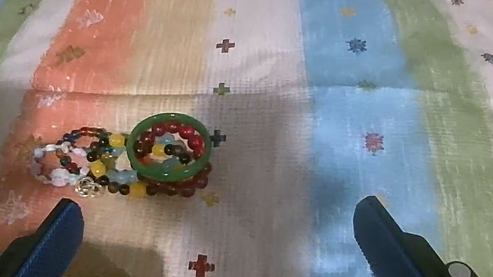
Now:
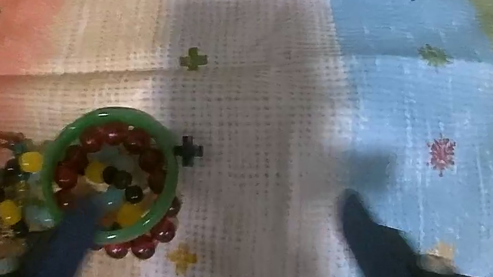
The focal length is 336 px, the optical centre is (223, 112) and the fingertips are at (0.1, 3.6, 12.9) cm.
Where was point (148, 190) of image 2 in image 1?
[192, 159]
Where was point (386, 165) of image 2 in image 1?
[334, 146]
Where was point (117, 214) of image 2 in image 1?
[172, 171]
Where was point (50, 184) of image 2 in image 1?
[133, 152]
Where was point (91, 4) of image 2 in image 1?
[155, 54]
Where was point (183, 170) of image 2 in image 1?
[213, 149]
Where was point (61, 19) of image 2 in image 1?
[133, 62]
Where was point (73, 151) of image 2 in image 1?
[146, 134]
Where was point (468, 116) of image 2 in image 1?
[392, 121]
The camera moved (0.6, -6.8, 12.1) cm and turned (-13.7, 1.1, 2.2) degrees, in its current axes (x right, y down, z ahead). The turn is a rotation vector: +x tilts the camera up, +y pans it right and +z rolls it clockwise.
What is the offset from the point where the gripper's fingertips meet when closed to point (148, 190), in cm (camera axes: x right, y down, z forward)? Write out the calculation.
Same point in image 1: (192, 159)
Lens distortion: small
With the camera's turn undone = (192, 159) rotated by (13.7, -1.1, -2.2) degrees = (186, 80)
Shift in y = 80 - 190 = -110 px
Pixels from centre = 80 - 112 = -32 px
Depth = (focal length * move down - pixels from centre * move ahead) / shift = (336 * (-6.8) - (-32) * 12.1) / (-110) = (-2284.8 - (-387.2)) / (-110) = -1897.6 / (-110) = 17.3 cm
Right of the camera ≈ -4.0 cm
Down from the camera ≈ 4.2 cm
Offset = (right, down, depth) - fingertips = (-4.0, 4.2, 17.3) - (0.1, 3.6, 12.9) = (-4.1, 0.6, 4.4) cm
Between the fingers? no
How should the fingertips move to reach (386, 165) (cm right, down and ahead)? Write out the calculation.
Same point in image 1: (334, 146)
Lens distortion: large, but it mostly cancels out here
With the camera's turn undone = (334, 146) rotated by (13.7, -1.1, -2.2) degrees = (327, 61)
Shift in y = 61 - 165 = -104 px
Pixels from centre = 61 - 112 = -51 px
Depth = (focal length * move down - pixels from centre * move ahead) / shift = (336 * (-6.8) - (-51) * 12.1) / (-104) = (-2284.8 - (-617.1)) / (-104) = -1667.7 / (-104) = 16.0 cm
Right of the camera ≈ 8.6 cm
Down from the camera ≈ 2.8 cm
Offset = (right, down, depth) - fingertips = (8.6, 2.8, 16.0) - (0.1, 3.6, 12.9) = (8.5, -0.8, 3.1) cm
Between the fingers? no
